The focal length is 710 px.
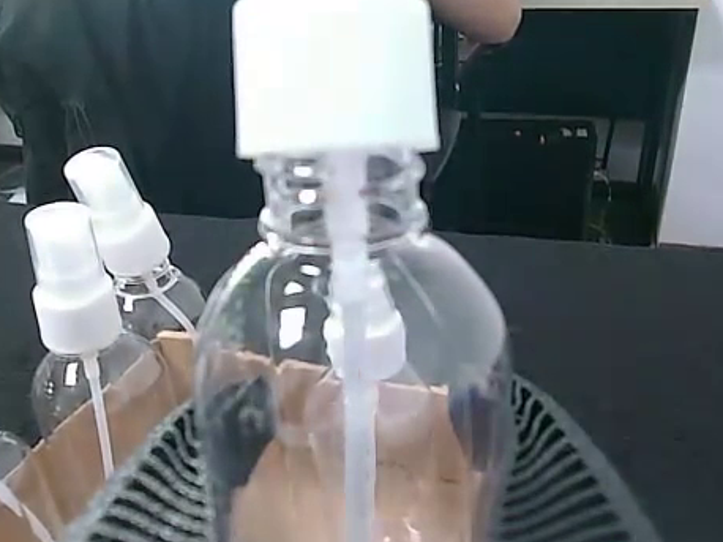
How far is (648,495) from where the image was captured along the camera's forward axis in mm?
277

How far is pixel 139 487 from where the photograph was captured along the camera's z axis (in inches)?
3.78

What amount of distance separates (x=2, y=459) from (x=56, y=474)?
27 millimetres

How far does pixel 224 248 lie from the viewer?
1.489 ft

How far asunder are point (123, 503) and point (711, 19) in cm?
171.9

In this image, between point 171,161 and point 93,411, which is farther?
point 171,161

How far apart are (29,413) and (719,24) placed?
1595 mm

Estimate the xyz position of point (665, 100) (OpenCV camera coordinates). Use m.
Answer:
(0.689, -0.387, 1.591)

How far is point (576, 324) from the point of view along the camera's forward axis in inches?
14.54

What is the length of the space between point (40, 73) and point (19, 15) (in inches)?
2.01

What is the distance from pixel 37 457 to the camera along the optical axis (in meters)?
0.214

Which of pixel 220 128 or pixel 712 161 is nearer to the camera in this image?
pixel 220 128

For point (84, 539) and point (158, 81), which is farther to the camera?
point (158, 81)

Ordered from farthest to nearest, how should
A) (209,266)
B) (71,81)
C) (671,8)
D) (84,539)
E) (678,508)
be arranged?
(671,8), (71,81), (209,266), (678,508), (84,539)

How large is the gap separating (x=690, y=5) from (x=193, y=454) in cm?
157.9

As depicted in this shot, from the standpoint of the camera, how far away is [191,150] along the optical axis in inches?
28.47

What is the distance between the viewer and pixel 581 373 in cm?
33.8

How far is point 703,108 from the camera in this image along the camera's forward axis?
5.220 ft

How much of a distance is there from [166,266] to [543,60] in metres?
1.449

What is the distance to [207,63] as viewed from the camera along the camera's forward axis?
675 millimetres

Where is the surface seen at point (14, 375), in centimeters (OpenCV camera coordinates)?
(-17.1, 5.1, 36.7)

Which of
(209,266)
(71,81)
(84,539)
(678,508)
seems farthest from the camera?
(71,81)

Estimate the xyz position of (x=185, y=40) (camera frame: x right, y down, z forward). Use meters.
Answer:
(-0.160, -0.210, 0.660)
